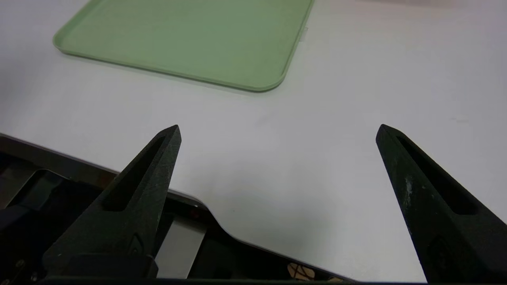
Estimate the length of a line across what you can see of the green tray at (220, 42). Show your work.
Real size: about 37.6 cm
Opposite edges: (54, 45), (296, 45)
Size in pixels = 296 - 54 = 242 px
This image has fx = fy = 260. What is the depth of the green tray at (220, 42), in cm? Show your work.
Distance = focal length * real size / size in pixels = 260 * 37.6 / 242 = 40.4 cm
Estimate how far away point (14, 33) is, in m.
0.434
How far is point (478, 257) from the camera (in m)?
0.061
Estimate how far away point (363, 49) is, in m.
0.345
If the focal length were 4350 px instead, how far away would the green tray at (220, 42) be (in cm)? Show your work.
Distance = focal length * real size / size in pixels = 4350 * 37.6 / 242 = 675.9 cm
